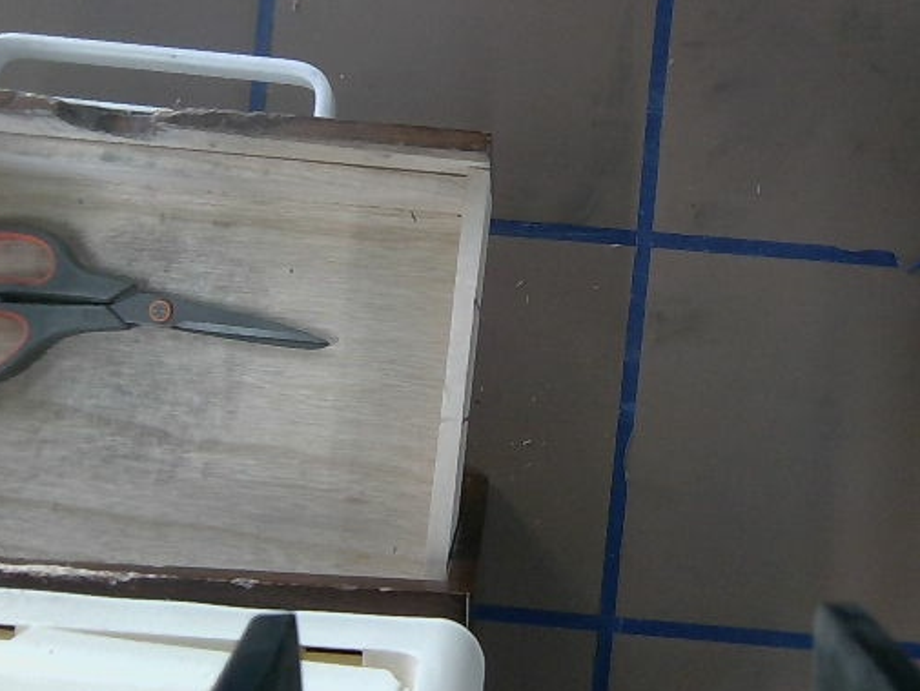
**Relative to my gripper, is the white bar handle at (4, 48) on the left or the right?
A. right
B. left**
B. left

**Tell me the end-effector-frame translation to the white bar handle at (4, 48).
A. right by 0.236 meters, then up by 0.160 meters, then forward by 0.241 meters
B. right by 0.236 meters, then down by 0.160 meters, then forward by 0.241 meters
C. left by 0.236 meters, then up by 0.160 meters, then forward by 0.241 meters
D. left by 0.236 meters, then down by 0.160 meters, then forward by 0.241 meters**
C. left by 0.236 meters, then up by 0.160 meters, then forward by 0.241 meters

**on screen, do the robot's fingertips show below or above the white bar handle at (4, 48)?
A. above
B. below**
B. below

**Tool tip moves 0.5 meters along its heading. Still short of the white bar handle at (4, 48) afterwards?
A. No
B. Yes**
A. No

